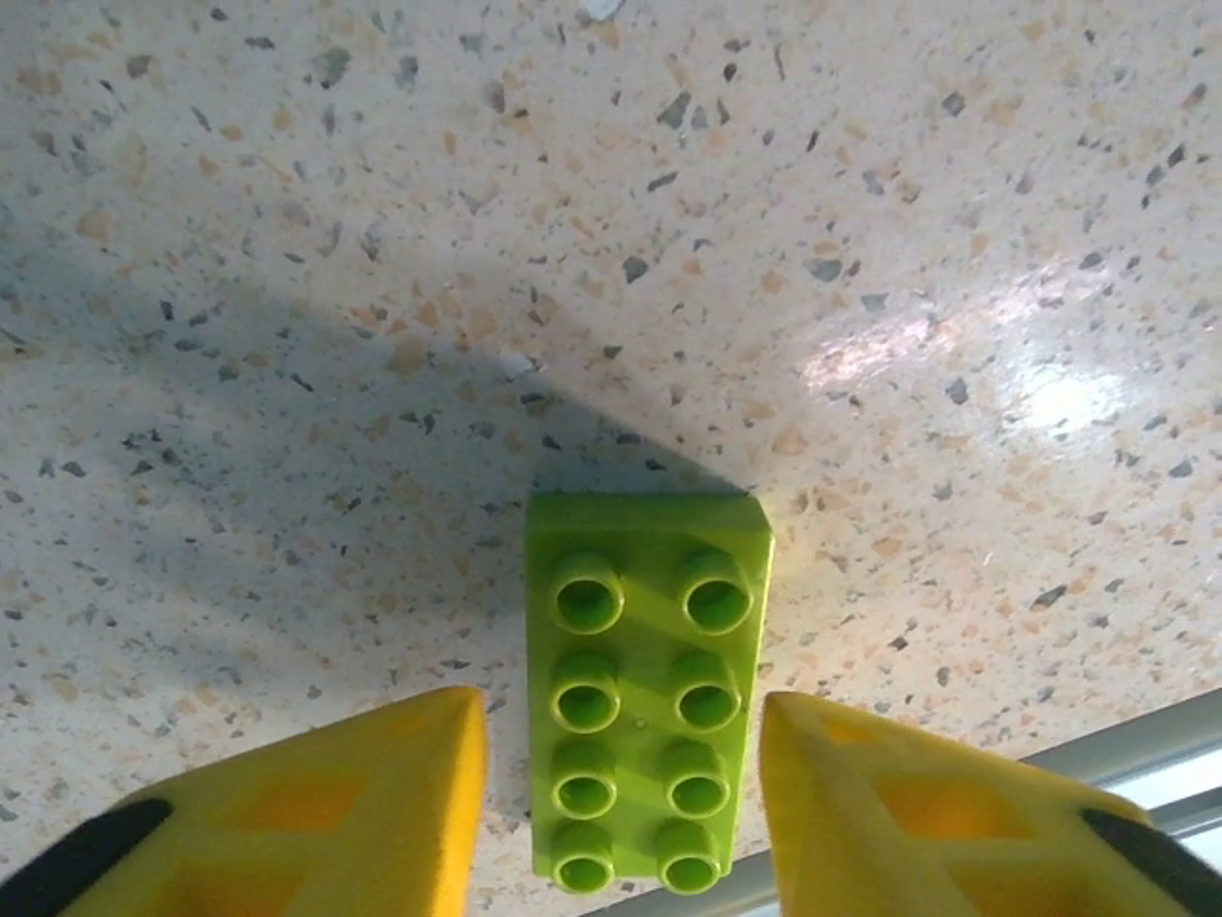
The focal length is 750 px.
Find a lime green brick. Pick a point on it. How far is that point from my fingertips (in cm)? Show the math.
Where the fingertips would meet: at (621, 730), depth ~ 9.3 cm
Lime green brick: at (646, 587), depth ~ 9.5 cm
Ahead = object depth - fingertip depth = 9.5 - 9.3 = 0.2 cm
Right of the fingertips ~ 0.3 cm
Down from the fingertips ~ -1.8 cm
Total distance = sqrt(ahead**2 + right**2 + down**2) = sqrt(0.2**2 + 0.3**2 + (-1.8)**2) = 1.8 cm
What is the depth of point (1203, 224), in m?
0.09
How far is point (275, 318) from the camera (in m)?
0.09
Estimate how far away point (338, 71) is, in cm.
8.0
